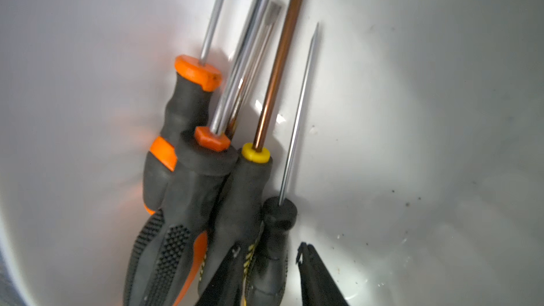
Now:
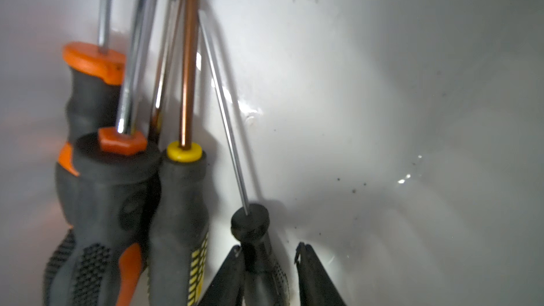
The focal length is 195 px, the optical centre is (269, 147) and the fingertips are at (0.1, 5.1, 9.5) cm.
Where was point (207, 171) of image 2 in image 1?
[271, 174]
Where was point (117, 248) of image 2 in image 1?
[194, 232]
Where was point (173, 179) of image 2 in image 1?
[246, 177]
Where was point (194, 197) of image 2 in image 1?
[258, 195]
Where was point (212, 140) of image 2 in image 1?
[278, 145]
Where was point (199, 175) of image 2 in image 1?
[267, 176]
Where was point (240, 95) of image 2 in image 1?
[310, 106]
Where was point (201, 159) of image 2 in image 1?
[269, 162]
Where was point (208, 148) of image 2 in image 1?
[274, 152]
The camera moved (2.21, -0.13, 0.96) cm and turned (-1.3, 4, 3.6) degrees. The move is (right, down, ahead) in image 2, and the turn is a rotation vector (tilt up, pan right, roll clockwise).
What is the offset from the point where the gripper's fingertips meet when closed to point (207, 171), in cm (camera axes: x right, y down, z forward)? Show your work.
Same point in image 1: (271, 174)
Lens distortion: small
Corrected for the turn = (271, 174) rotated by (1.3, -4, -3.6) degrees = (259, 170)
Shift in x = 259 - 207 = 52 px
Pixels from centre = 259 - 269 = -10 px
Depth = (focal length × move right - pixels from centre × move ahead) / shift = (195 × 2.21 - (-10) × 0.96) / 52 = (430.95 - (-9.6)) / 52 = 440.55 / 52 = 8.5 cm
Right of the camera = (x - centre x) × depth / focal length = (207 - 269) × 8.5 / 195 = -2.7 cm
Down from the camera = (y - centre y) × depth / focal length = (171 - 147) × 8.5 / 195 = 1.0 cm
Offset = (right, down, depth) - fingertips = (-2.7, 1.0, 8.5) - (0.1, 5.1, 9.5) = (-2.8, -4.1, -1.0) cm
Would closing now pinch that exact spot? no
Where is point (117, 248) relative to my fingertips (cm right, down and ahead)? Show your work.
Same point in image 1: (194, 232)
Lens distortion: small
Corrected for the turn = (194, 232) rotated by (1.3, -4, -3.6) degrees = (184, 234)
Shift in x = 184 - 117 = 67 px
Pixels from centre = 184 - 269 = -85 px
Depth = (focal length × move right - pixels from centre × move ahead) / shift = (195 × 2.21 - (-85) × 0.96) / 67 = (430.95 - (-81.6)) / 67 = 512.55 / 67 = 7.6 cm
Right of the camera ≈ -6.0 cm
Down from the camera ≈ 3.7 cm
Offset = (right, down, depth) - fingertips = (-6.0, 3.7, 7.6) - (0.1, 5.1, 9.5) = (-6.1, -1.4, -1.9) cm
Would closing now pinch that exact spot? no
